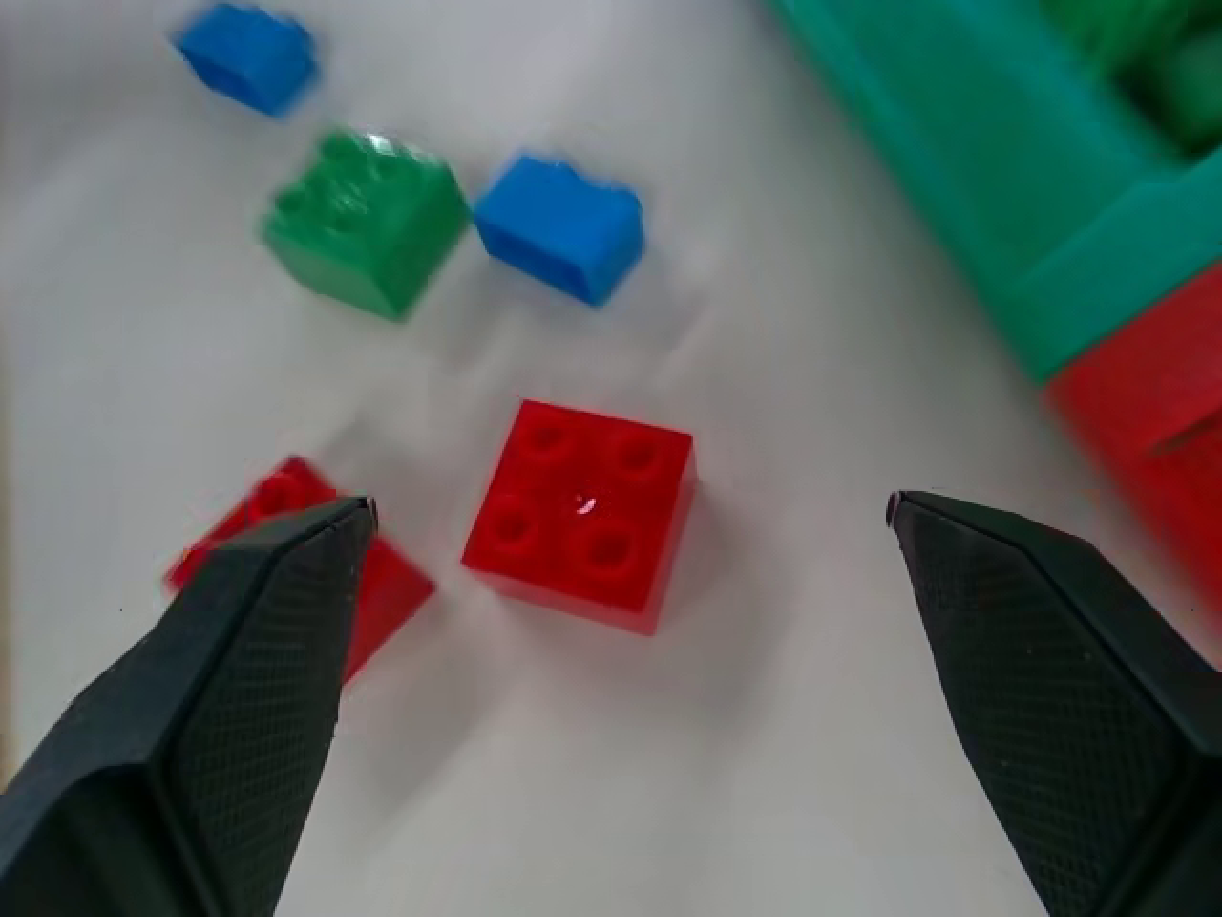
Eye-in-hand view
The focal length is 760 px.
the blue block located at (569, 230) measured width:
0.02 meters
